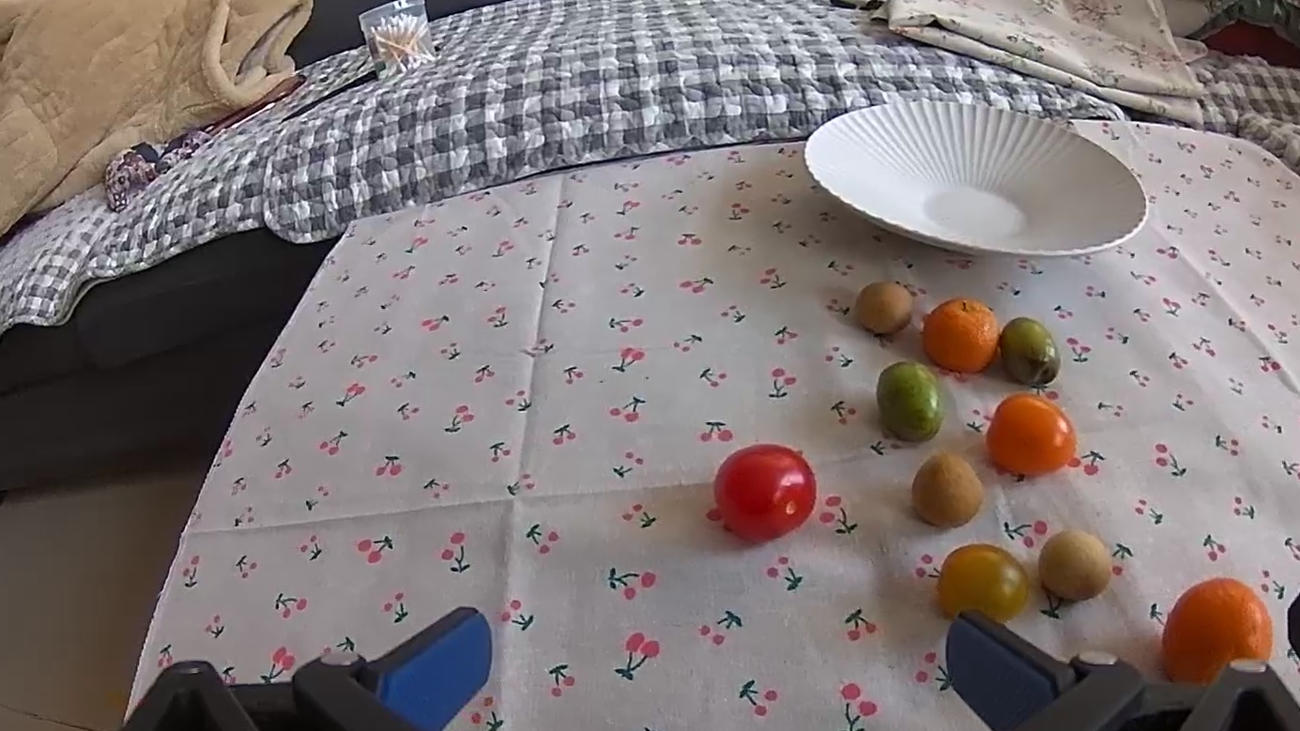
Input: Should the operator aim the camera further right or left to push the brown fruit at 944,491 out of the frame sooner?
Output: Left
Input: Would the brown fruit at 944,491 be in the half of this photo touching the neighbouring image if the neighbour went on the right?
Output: Yes
